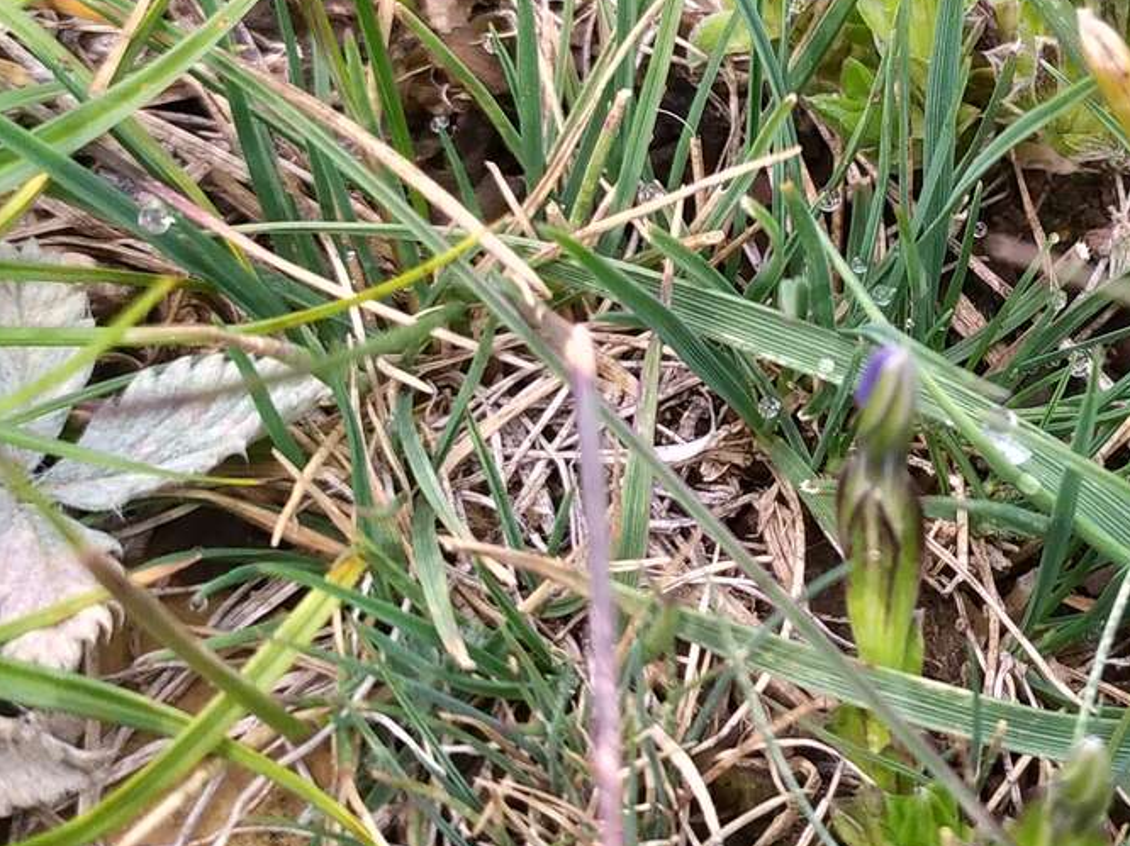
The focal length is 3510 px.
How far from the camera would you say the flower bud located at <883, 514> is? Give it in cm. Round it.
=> Roughly 19 cm.
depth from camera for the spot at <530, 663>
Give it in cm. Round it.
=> About 20 cm from the camera.
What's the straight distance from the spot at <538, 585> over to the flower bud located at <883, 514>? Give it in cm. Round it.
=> My estimate is 3 cm.
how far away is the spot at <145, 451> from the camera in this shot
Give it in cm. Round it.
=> 20 cm.
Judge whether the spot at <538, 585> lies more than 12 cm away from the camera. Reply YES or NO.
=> YES.
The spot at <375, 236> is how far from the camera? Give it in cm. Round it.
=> The depth is 21 cm.
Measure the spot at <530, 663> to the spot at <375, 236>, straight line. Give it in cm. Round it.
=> They're about 3 cm apart.
